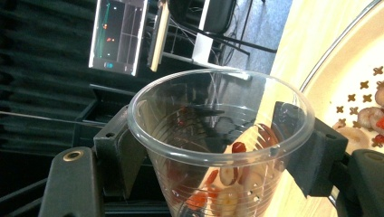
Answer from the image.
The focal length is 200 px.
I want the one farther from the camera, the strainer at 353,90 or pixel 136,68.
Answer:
pixel 136,68
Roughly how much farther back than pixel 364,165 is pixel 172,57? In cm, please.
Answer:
160.5
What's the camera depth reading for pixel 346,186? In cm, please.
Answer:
6.6
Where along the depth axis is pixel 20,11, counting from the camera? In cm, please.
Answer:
156.4
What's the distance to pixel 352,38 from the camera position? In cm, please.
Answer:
14.4
